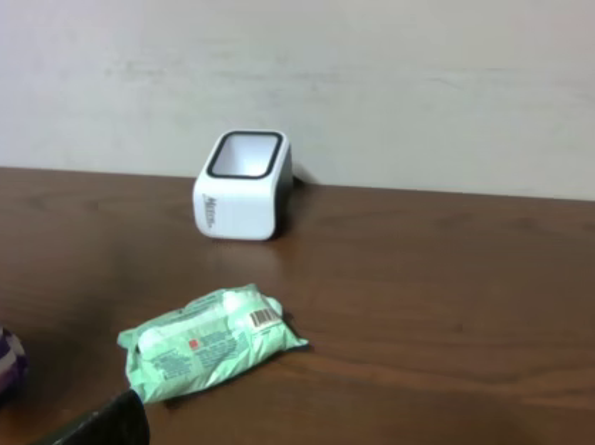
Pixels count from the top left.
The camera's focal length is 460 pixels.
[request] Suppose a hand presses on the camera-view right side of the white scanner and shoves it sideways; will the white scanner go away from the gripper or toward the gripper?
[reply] away from the gripper
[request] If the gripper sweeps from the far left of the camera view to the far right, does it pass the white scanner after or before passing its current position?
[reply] before
